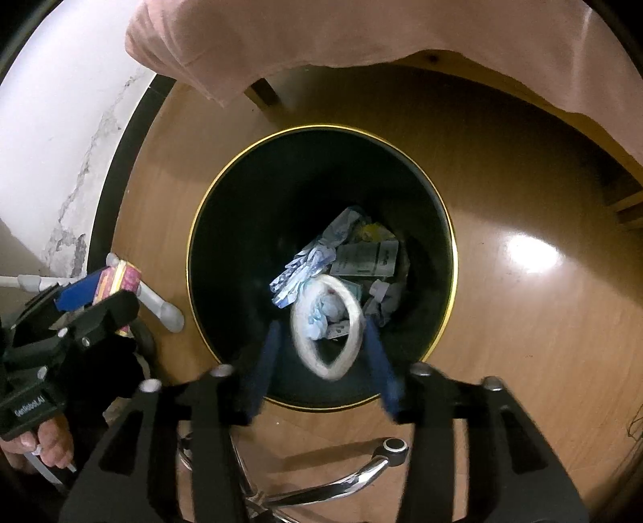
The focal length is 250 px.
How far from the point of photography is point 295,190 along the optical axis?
29.0cm

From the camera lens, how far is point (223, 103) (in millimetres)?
289

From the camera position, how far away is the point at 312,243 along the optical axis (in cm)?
37.6

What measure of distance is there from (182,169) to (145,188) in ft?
0.650

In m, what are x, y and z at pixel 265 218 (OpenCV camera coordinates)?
(-0.074, -0.055, 0.299)

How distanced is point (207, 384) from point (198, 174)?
1.986 feet

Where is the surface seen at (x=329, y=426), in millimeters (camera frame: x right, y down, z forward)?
(9, 315, 404)

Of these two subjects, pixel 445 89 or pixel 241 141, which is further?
pixel 241 141

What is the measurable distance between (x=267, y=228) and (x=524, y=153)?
477mm

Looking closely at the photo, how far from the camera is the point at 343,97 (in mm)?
432

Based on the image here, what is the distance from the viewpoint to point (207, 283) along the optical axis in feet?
0.769

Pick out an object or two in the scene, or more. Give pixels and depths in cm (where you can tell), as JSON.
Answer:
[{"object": "white rack leg", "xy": [160, 305], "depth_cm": 51.6}, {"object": "white tape ring", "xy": [325, 326]}, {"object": "pink sheet", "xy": [361, 28]}]

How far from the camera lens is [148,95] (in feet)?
1.952

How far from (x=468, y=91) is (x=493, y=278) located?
377 mm

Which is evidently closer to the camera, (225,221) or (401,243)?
(225,221)

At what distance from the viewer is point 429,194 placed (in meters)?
0.166

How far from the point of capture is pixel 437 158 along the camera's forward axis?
1.226 ft

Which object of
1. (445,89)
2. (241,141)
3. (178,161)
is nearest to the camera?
(445,89)
